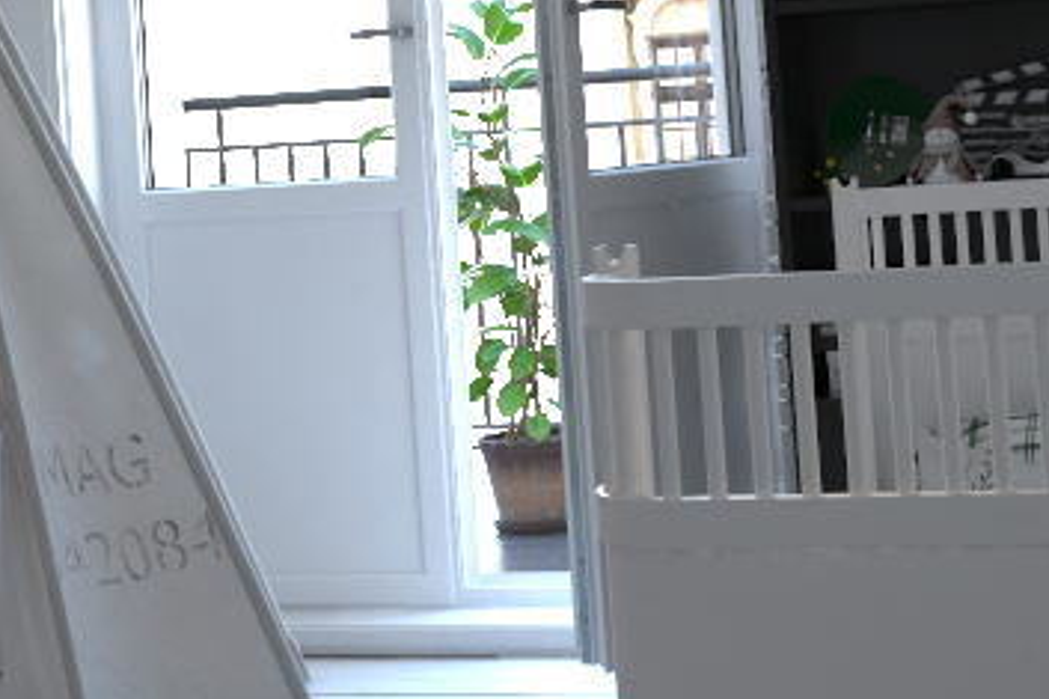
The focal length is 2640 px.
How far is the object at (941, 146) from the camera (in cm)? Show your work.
Edge pixels: (950, 93), (950, 186)
True size ≈ 13.9 cm
Apparent size = 186 − 93 = 93 px
Depth = focal length × true size / apparent size = 2640 × 13.9 / 93 = 394.6 cm
